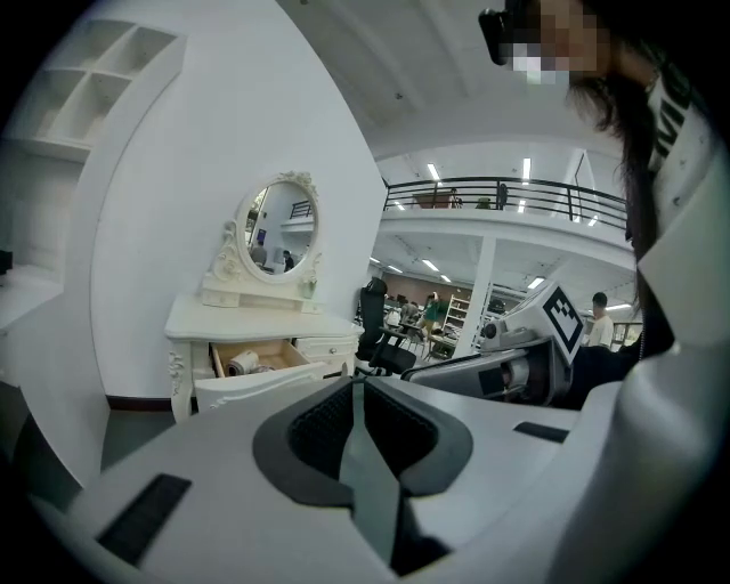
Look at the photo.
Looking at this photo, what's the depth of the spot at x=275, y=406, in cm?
Roughly 6.7 centimetres from the viewpoint.
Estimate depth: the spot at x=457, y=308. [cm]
536.6 centimetres or so.
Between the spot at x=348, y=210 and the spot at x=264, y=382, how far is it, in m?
Approximately 1.264 metres.
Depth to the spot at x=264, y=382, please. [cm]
Around 37.4 centimetres.
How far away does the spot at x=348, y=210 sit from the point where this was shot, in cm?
About 127.6 centimetres.
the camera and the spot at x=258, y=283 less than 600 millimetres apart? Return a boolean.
false
